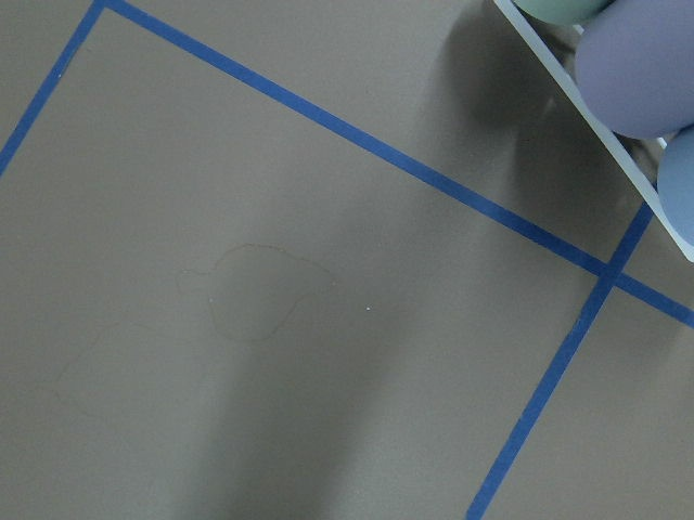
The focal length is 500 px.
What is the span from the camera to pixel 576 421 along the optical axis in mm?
320

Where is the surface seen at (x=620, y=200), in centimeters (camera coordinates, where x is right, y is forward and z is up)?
(17.8, 32.5, 3.7)

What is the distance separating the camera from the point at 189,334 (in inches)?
13.31

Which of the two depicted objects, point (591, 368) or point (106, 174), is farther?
point (106, 174)

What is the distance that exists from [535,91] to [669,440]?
24.1cm

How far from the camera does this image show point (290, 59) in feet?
1.125

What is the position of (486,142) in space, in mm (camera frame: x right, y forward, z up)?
(92, 332, 77)

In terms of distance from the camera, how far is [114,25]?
35.2 cm

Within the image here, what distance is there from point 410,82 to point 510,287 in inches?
5.98

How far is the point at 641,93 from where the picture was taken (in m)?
0.240

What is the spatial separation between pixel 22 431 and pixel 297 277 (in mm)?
217

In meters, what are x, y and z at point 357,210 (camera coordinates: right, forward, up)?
(0.007, 0.335, 0.032)

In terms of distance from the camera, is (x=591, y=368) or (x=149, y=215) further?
(x=149, y=215)

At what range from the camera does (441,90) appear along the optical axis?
1.101 ft

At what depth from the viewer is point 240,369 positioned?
0.335 meters

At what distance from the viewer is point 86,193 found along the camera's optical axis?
347 millimetres

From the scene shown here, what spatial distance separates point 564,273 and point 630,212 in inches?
2.29

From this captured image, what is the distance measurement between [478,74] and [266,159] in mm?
154

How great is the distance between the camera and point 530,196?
329mm

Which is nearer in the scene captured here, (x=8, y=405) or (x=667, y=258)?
(x=667, y=258)

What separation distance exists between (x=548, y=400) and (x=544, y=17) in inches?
9.05
